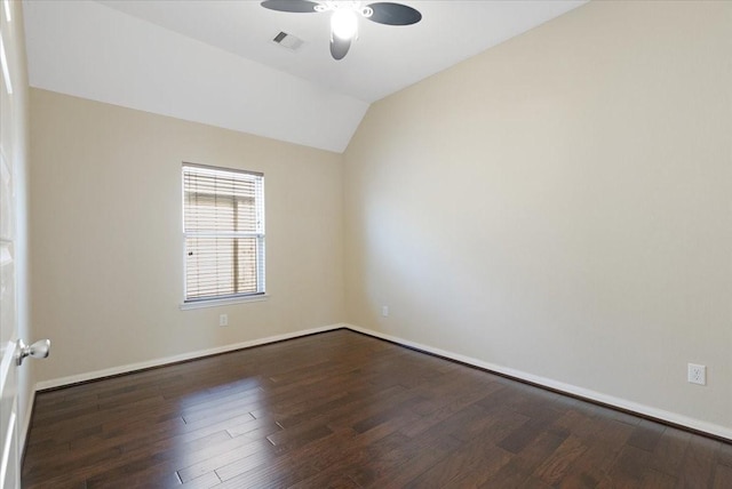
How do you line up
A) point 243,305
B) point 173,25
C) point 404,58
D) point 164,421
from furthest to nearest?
point 243,305, point 404,58, point 173,25, point 164,421

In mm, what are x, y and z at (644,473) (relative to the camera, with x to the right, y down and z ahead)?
(1454, 1197, 1860)

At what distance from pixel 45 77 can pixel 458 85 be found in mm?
3542

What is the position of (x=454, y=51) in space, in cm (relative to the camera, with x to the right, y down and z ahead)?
(83, -179, 332)

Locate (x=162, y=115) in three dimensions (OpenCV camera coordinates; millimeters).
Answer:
(-1960, -1242, 3439)

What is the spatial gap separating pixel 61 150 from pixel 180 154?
912mm

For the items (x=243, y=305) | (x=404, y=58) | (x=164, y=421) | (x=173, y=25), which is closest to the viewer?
(x=164, y=421)

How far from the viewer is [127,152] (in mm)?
3260

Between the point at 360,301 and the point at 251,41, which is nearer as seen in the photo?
the point at 251,41

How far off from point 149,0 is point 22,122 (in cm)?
120

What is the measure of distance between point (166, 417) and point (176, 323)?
1.28 m

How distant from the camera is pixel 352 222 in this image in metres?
4.86

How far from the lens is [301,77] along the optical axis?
3.83 m

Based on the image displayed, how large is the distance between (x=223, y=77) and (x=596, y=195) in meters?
3.43

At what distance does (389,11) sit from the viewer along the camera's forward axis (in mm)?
2119

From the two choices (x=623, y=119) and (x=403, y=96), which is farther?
(x=403, y=96)

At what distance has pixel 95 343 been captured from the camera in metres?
3.10

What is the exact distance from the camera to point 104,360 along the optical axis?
124 inches

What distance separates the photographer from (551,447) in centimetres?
209

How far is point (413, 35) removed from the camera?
120 inches

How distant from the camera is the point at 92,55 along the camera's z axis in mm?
2834

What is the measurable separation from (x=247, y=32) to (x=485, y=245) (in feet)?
9.14

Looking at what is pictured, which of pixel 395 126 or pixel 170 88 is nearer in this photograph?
pixel 170 88
